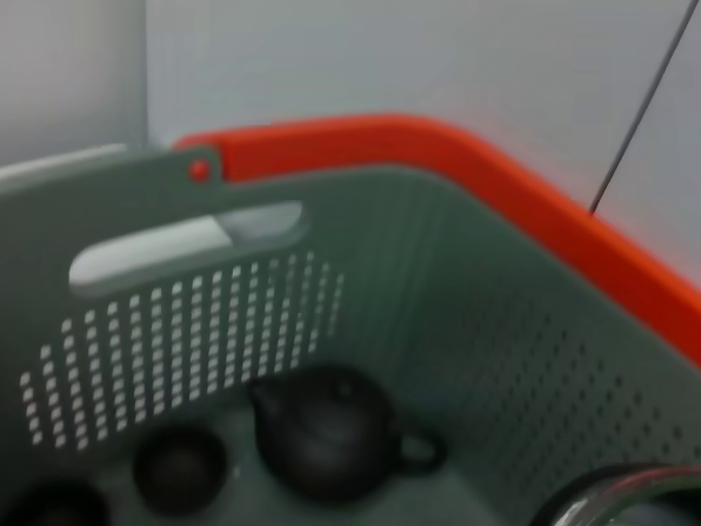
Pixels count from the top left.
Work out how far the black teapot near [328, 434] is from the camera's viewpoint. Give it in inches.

15

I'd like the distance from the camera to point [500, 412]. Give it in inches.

15

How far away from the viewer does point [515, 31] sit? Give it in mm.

319

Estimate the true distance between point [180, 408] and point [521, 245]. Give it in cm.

21

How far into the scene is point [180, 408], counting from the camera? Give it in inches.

16

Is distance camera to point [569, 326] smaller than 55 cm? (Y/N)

Y.

